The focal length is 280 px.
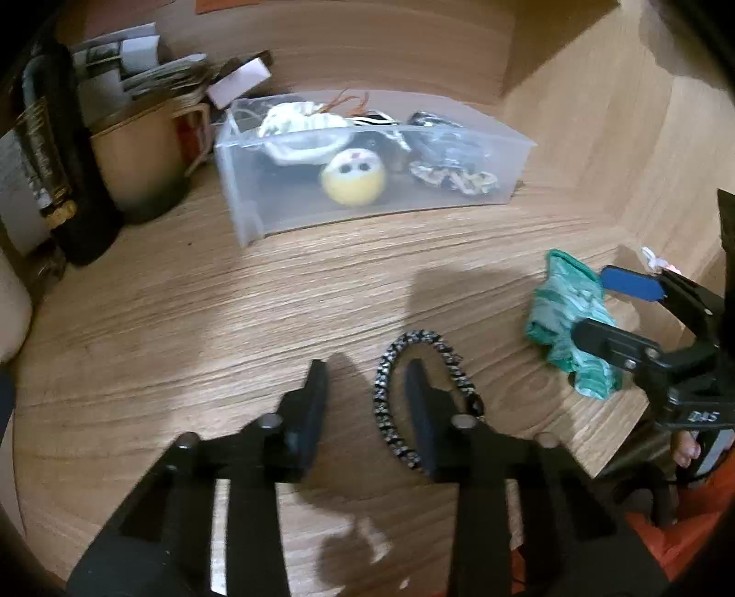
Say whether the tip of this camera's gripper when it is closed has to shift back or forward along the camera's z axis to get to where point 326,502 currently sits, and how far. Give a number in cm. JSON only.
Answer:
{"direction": "back", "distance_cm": 3.9}

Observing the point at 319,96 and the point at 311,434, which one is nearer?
the point at 311,434

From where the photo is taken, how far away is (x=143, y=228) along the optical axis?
0.196 meters

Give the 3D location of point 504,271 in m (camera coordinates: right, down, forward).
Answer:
(0.099, -0.018, 0.186)

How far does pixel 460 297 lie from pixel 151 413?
7.40 inches

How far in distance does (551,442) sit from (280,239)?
19.1cm

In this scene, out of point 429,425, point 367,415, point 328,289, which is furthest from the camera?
point 328,289

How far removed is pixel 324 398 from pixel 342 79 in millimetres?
427

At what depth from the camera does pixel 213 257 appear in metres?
0.175

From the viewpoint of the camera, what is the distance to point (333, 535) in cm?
8.2

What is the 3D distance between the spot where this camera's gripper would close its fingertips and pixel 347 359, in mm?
11

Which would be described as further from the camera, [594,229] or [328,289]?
[594,229]

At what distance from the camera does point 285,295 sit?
158 mm

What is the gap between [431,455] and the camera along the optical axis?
67 mm

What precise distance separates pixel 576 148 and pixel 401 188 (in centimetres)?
36.2

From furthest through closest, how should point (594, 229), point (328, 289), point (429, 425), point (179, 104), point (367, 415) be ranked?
1. point (594, 229)
2. point (179, 104)
3. point (328, 289)
4. point (367, 415)
5. point (429, 425)

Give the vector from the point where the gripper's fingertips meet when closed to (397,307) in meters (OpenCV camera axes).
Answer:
(0.018, -0.029, 0.028)

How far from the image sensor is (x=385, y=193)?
200 mm

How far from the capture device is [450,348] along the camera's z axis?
0.140m

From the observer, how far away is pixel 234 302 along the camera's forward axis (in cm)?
15.2

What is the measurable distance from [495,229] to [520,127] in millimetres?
362

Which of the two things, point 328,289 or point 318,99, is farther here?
point 318,99

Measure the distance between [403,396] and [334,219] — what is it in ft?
0.450

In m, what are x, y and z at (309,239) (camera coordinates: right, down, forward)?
(-0.040, -0.040, 0.192)

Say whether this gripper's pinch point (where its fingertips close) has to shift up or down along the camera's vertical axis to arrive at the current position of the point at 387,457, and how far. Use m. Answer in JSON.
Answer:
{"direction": "down", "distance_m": 0.034}

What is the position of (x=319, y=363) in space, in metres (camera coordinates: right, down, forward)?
(-0.020, 0.028, 0.115)

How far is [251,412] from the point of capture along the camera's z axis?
11.3 centimetres
